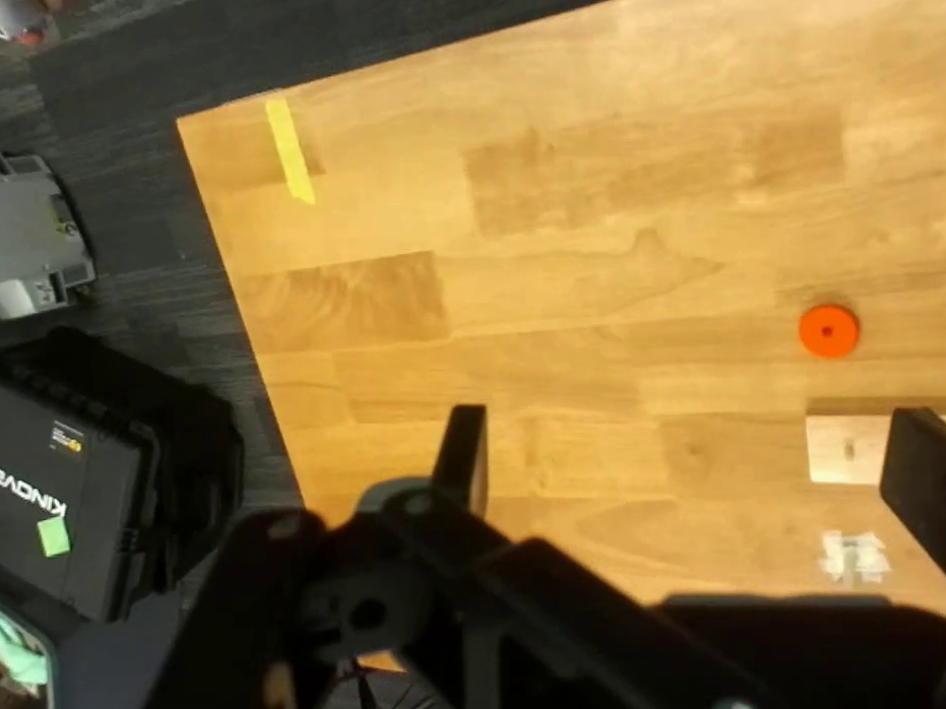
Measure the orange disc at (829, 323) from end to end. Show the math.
Physical size ≈ 3.7 cm
Opposite edges: (829, 305), (829, 358)
Size in pixels = 358 - 305 = 53 px
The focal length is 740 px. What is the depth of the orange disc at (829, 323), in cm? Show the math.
Distance from the camera = focal length × physical size / size in pixels = 740 × 3.7 / 53 = 51.7 cm
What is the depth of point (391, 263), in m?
0.632
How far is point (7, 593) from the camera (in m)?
2.010
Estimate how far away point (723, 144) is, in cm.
49.8
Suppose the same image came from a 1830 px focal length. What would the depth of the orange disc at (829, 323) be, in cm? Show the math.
Distance from the camera = focal length × physical size / size in pixels = 1830 × 3.7 / 53 = 127.8 cm
